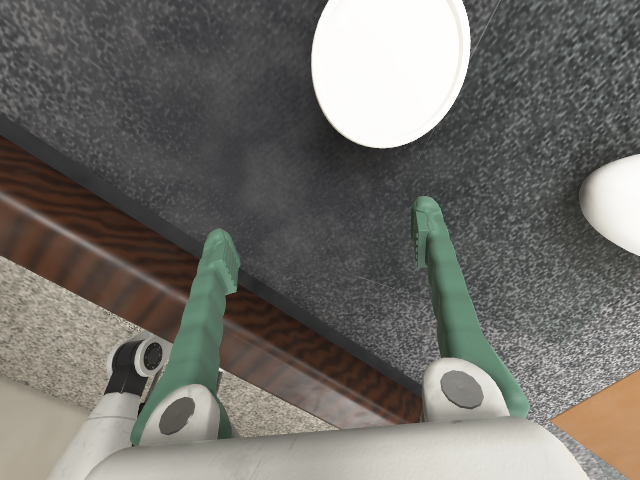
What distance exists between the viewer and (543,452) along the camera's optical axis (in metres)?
0.04

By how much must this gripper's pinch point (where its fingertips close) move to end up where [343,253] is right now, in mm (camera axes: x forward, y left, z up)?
(89, -25, -20)

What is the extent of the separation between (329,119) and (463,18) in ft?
0.33

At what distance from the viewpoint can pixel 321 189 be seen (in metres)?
0.24

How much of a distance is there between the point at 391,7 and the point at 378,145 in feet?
0.26

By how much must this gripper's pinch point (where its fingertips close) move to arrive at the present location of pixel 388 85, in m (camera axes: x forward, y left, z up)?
(-0.009, -0.046, 0.100)

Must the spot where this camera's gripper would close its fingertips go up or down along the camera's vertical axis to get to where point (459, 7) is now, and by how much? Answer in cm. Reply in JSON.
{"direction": "up", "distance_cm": 13.8}

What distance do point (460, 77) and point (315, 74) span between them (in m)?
0.10

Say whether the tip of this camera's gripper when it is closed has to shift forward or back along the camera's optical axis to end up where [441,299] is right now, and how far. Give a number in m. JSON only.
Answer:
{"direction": "back", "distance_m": 0.083}

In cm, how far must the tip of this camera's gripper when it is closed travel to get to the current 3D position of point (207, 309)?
9.1

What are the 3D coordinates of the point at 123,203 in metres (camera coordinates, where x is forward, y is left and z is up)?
(0.244, 0.195, 0.036)

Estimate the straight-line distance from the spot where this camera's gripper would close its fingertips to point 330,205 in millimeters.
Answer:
76

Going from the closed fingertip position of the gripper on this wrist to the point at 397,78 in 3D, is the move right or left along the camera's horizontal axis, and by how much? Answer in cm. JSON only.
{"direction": "right", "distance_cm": 5.2}

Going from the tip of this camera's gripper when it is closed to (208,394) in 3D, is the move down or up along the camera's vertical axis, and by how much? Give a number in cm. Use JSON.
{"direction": "down", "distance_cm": 5.0}

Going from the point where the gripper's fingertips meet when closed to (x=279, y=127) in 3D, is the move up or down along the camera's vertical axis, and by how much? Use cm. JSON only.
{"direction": "up", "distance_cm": 9.5}

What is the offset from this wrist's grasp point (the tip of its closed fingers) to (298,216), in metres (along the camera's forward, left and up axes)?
(0.073, 0.022, 0.019)

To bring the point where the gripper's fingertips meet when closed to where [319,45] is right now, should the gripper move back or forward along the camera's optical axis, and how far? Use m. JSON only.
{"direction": "back", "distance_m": 0.020}

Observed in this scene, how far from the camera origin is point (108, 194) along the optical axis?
0.24 m

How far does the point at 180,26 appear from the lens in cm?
19.0

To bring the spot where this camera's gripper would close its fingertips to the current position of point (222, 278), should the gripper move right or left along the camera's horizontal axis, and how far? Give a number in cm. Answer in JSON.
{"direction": "left", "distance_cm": 5.9}
